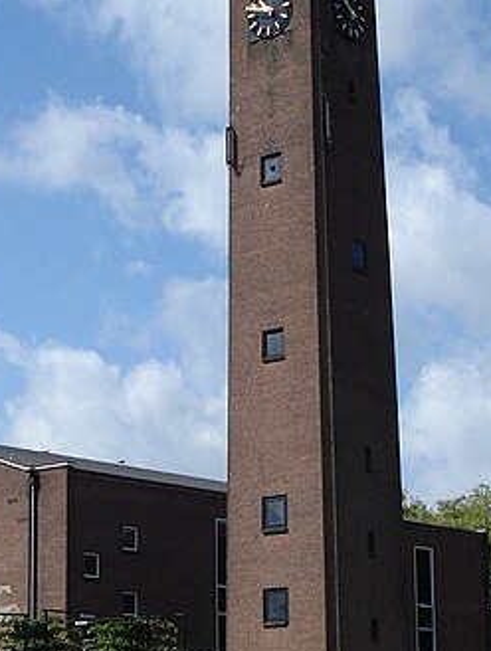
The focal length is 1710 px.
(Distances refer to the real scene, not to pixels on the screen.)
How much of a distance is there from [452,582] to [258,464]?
1665 centimetres

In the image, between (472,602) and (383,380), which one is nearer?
(383,380)

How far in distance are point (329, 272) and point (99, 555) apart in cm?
1370

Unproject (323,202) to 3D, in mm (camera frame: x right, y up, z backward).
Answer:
(2120, 3330, -46349)

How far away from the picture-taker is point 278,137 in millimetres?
47364

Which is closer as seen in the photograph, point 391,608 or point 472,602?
point 391,608

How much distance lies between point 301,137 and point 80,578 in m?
16.0

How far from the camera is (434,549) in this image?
195ft

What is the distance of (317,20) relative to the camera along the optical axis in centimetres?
4754

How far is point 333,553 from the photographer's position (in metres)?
44.2

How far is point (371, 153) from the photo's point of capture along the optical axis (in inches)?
1911

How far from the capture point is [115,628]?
47090 millimetres

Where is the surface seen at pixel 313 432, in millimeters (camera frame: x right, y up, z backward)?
(1780, -2790, -44824)

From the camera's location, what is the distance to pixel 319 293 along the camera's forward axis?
150ft

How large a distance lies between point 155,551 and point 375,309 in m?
13.7

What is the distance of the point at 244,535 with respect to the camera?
4573cm

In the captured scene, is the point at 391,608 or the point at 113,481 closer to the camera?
the point at 391,608

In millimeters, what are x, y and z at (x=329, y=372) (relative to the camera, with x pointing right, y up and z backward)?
(2211, -1248, -45143)

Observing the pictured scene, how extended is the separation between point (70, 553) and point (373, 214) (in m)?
14.4

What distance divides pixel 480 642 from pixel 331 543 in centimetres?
1850

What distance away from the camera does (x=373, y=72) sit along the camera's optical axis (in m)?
49.5
